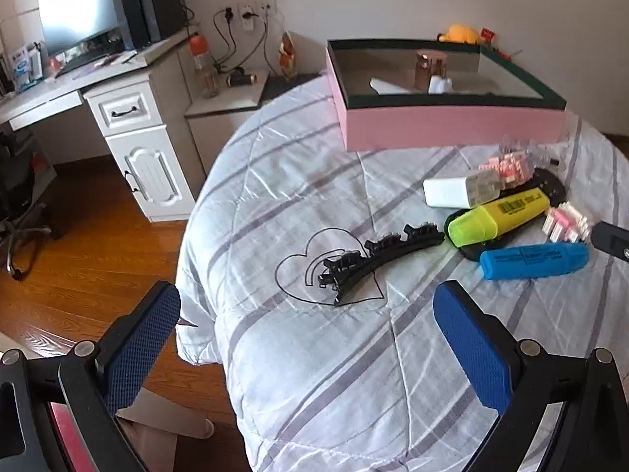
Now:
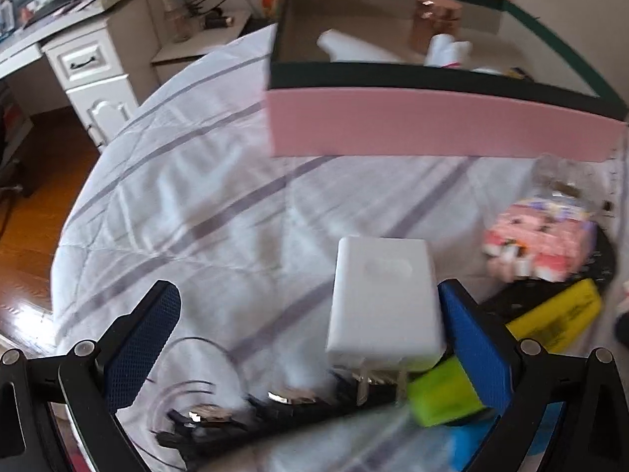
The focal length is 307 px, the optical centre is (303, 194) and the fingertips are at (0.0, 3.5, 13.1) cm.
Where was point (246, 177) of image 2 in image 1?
[336, 160]
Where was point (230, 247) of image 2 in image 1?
[337, 190]
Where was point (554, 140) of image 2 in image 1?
[514, 130]
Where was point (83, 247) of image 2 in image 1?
[231, 202]
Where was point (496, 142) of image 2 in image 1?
[474, 135]
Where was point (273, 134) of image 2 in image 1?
[346, 138]
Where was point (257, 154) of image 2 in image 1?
[337, 150]
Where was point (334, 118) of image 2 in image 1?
[381, 126]
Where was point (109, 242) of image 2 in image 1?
[253, 196]
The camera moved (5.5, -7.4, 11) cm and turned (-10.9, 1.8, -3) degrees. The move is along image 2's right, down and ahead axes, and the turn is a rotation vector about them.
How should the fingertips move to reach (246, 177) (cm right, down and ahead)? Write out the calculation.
Same point in image 1: (336, 160)
Lens distortion: small
Without the rotation = (336, 160) rotated by (10.9, -1.8, 3) degrees = (331, 101)
Shift in x = 331 − 246 = 85 px
Pixels from centre = 331 − 303 = 28 px
Depth = (focal length × move right − pixels from centre × move ahead) ÷ shift = (307 × 5.5 − 28 × 11) ÷ 85 = (1688.5 − 308) ÷ 85 = 1380.5 ÷ 85 = 16.2 cm
Right of the camera = (x − centre x) × depth ÷ focal length = (246 − 303) × 16.2 ÷ 307 = -3.0 cm
Down from the camera = (y − centre y) × depth ÷ focal length = (177 − 194) × 16.2 ÷ 307 = -0.9 cm
Offset = (right, down, depth) − fingertips = (-3.0, -0.9, 16.2) − (0.0, 3.5, 13.1) = (-3.0, -4.4, 3.1) cm
Between the fingers? no
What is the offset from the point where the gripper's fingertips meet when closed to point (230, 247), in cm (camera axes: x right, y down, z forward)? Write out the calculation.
Same point in image 1: (337, 190)
Lens distortion: small
Without the rotation = (337, 190) rotated by (10.9, -1.8, 3) degrees = (330, 132)
Shift in y = 132 − 247 = -115 px
Pixels from centre = 132 − 194 = -62 px
Depth = (focal length × move down − pixels from centre × move ahead) ÷ shift = (307 × (-7.4) − (-62) × 11) ÷ (-115) = (-2271.8 − (-682)) ÷ (-115) = -1589.8 ÷ (-115) = 13.8 cm
Right of the camera = (x − centre x) × depth ÷ focal length = (230 − 303) × 13.8 ÷ 307 = -3.3 cm
Down from the camera = (y − centre y) × depth ÷ focal length = (247 − 194) × 13.8 ÷ 307 = 2.4 cm
Offset = (right, down, depth) − fingertips = (-3.3, 2.4, 13.8) − (0.0, 3.5, 13.1) = (-3.3, -1.1, 0.7) cm
Between the fingers? maybe
